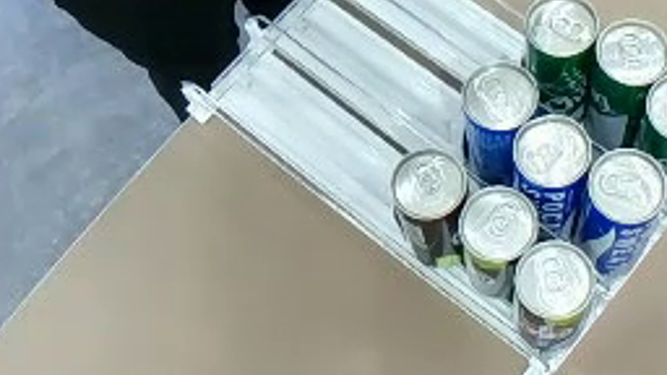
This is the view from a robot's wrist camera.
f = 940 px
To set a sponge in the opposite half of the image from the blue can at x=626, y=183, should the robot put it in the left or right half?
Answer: Left
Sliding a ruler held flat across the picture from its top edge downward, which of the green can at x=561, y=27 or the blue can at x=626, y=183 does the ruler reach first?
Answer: The green can
